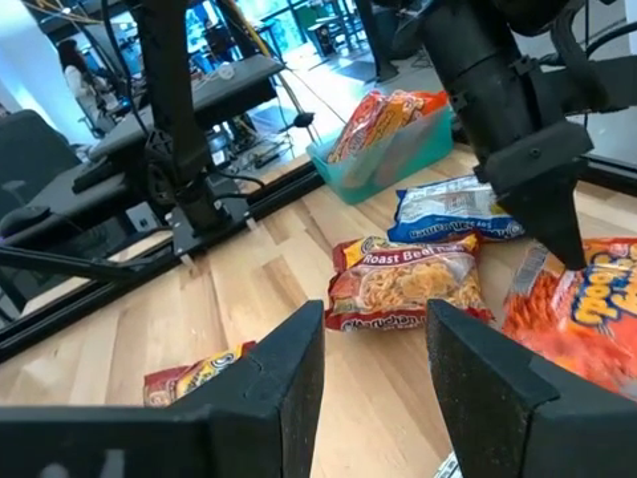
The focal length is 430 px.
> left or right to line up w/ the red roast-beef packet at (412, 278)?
right
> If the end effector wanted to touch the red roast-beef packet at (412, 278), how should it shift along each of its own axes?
right 4.6 centimetres; down 8.9 centimetres; forward 20.9 centimetres
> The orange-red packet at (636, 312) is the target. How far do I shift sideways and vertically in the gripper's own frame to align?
right 16.1 centimetres; down 7.0 centimetres
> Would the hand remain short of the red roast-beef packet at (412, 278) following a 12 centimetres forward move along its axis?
yes
